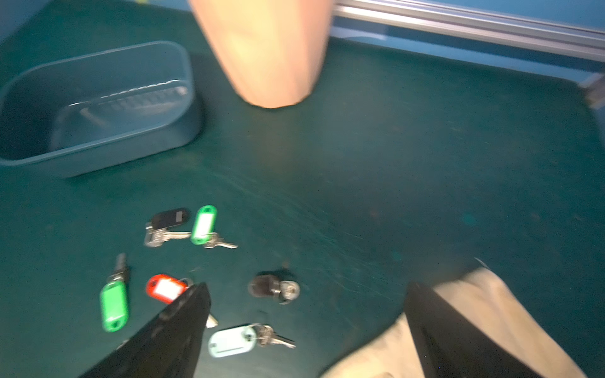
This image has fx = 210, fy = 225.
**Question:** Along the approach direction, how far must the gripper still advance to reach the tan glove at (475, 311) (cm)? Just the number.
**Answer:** 9.6

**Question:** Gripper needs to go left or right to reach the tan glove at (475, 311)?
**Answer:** right

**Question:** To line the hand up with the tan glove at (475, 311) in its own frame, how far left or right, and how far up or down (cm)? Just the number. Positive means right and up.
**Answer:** (19.5, -14.4)

